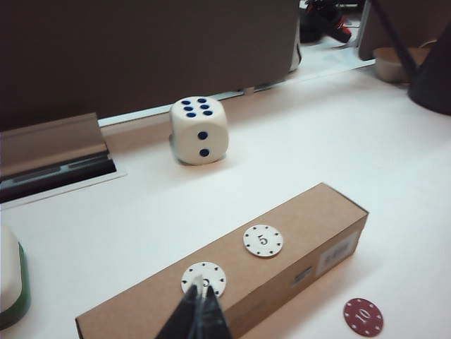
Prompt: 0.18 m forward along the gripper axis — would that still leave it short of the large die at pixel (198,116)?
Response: Yes.

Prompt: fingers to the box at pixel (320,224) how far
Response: 0.259 m.

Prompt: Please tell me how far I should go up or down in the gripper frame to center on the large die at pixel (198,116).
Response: Down by 0.080 m.

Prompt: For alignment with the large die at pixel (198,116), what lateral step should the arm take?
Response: Left by 0.043 m.

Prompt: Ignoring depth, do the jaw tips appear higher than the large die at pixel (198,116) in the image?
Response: No.

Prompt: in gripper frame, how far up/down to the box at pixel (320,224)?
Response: Down by 0.131 m.

